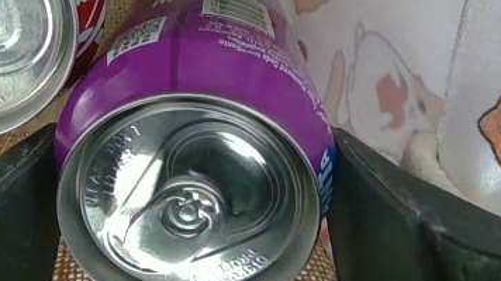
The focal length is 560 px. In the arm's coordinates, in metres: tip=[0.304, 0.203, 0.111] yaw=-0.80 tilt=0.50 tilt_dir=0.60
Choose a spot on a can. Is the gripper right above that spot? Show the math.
Can: pixel (196, 144)
Spot straight below the gripper: (194, 138)
Offset right in the image ~ -0.003 m
Offset up in the image ~ 0.018 m
Image right, in the arm's axes = (cos(yaw), sin(yaw)) = (cos(-0.80), sin(-0.80)) = (0.697, -0.717)
Image up, in the arm's axes = (-sin(yaw), cos(yaw)) = (0.717, 0.697)
Move = offset right * image right + offset up * image up = -0.003 * (0.697, -0.717) + 0.018 * (0.717, 0.697) = (0.011, 0.015) m
Goal = tip + move = (0.304, 0.203) + (0.011, 0.015) = (0.315, 0.218) m
Length of the move = sqrt(0.011**2 + 0.015**2) = 0.019 m
Lined up (within 0.02 m)? 0.019 < 0.02, so yes
